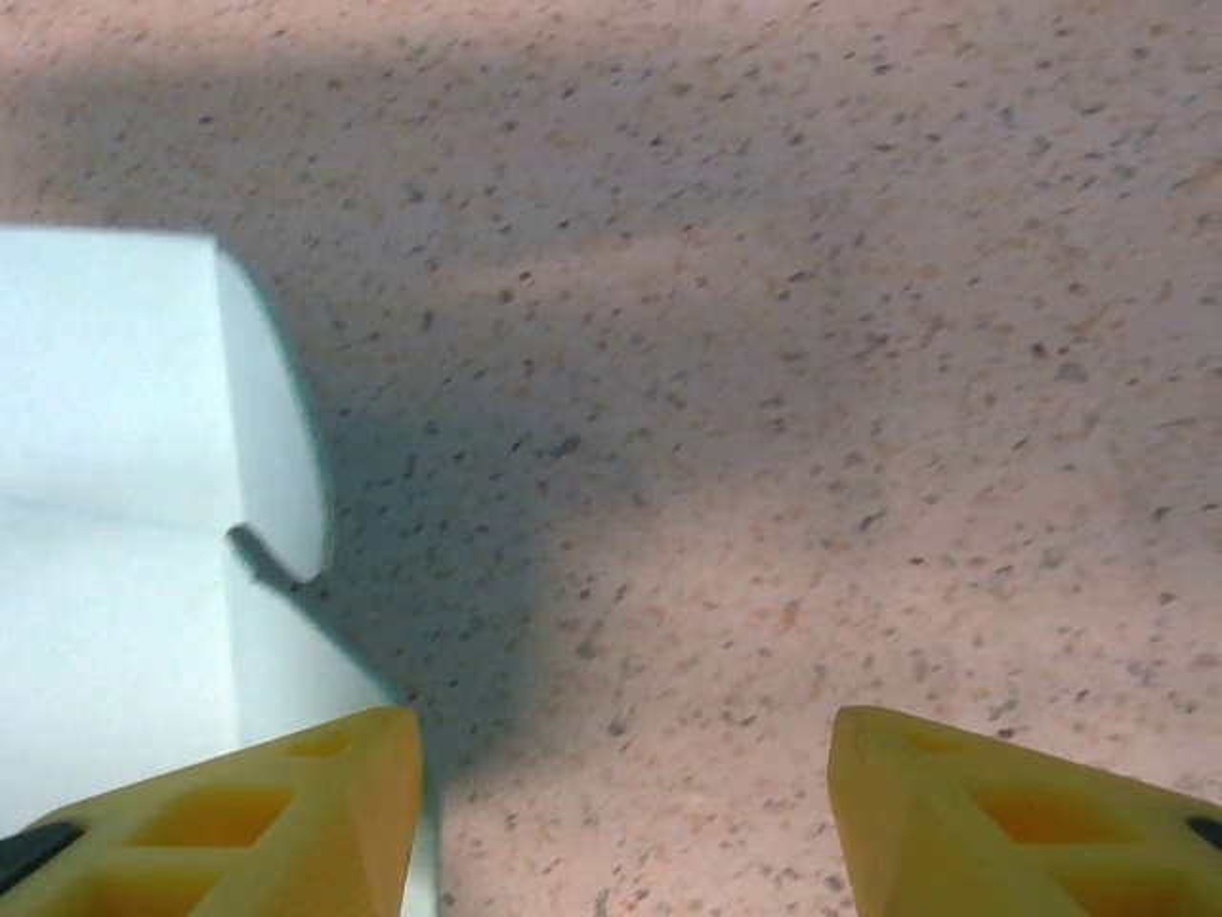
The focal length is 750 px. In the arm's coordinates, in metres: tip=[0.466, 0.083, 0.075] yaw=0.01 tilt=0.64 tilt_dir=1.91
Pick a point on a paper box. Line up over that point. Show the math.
Paper box: pixel (138, 306)
Where the gripper would land: (697, 675)
Error right in the picture ≈ -0.061 m
Error up in the picture ≈ 0.058 m
Picture right, in the arm's axes = (cos(yaw), sin(yaw)) = (cos(0.01), sin(0.01)) = (1.000, 0.010)
Picture up, in the arm's axes = (-sin(yaw), cos(yaw)) = (-0.010, 1.000)
Move = error right · picture right + error up · picture up = -0.061 · (1.000, 0.010) + 0.058 · (-0.010, 1.000) = (-0.062, 0.057) m
Target = tip + move = (0.466, 0.083) + (-0.062, 0.057) = (0.404, 0.140) m
Length of the move = √((-0.062)² + 0.057²) = 0.084 m
Lined up already (within 0.02 m)? 0.084 ≥ 0.02, so no
